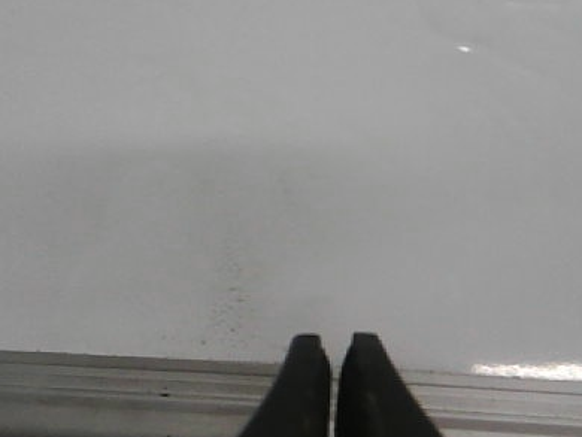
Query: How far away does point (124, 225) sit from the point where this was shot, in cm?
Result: 17.3 cm from the camera.
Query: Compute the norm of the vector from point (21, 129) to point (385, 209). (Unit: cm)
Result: I'd say 8.9 cm.
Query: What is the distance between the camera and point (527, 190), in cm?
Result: Depth: 16.2 cm.
